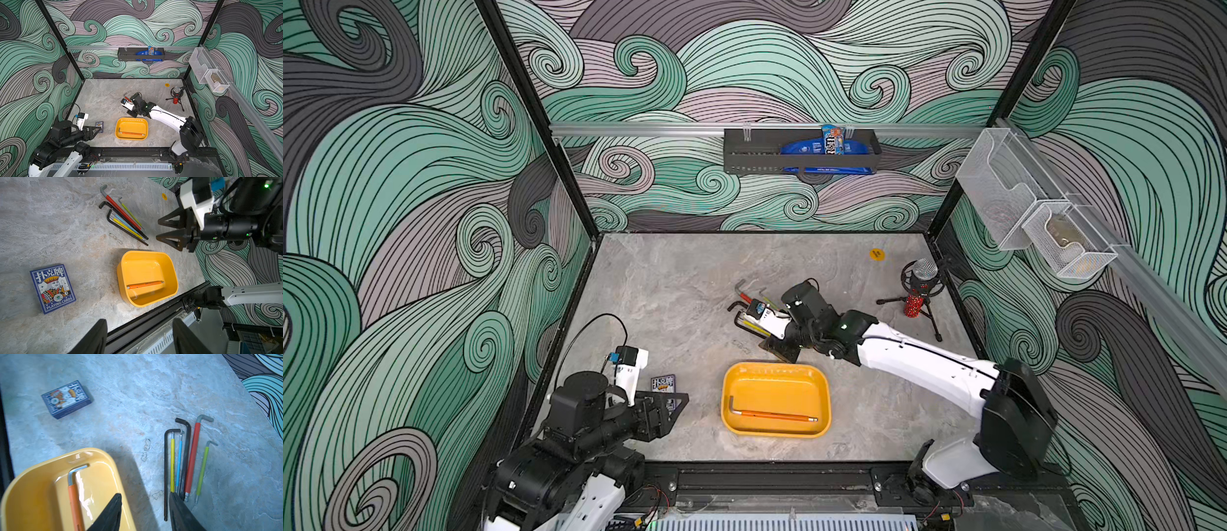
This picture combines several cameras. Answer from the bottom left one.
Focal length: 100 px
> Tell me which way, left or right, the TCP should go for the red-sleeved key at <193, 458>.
right
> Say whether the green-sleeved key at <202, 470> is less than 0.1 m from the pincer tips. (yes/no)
no
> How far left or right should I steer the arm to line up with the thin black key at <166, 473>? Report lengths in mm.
right by 54 mm
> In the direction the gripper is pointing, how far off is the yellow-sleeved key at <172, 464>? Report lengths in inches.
5.3 in
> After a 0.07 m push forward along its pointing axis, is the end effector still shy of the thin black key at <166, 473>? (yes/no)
yes
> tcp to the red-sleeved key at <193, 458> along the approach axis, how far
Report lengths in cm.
14.9 cm
